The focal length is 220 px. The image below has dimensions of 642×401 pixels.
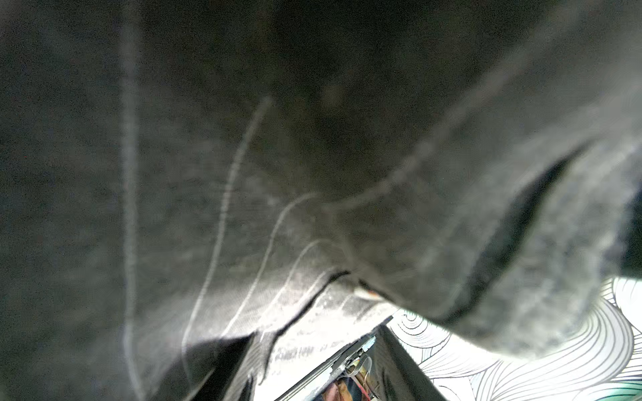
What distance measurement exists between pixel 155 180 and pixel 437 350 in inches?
33.90

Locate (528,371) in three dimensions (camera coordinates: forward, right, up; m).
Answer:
(0.555, 0.527, -0.384)

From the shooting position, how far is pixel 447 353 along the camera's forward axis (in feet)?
2.17

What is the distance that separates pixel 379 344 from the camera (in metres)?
0.09

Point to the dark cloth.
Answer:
(208, 174)

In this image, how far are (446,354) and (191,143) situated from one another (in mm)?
859

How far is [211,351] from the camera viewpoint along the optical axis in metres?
0.07

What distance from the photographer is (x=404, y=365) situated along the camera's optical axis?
6.9 centimetres

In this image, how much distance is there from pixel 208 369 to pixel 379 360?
0.06m

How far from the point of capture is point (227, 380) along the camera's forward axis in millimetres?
64

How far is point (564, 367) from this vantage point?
0.52m

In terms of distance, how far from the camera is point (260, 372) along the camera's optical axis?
0.12 metres

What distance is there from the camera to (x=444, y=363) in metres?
0.67

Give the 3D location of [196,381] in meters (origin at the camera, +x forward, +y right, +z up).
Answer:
(0.075, -0.040, -0.055)
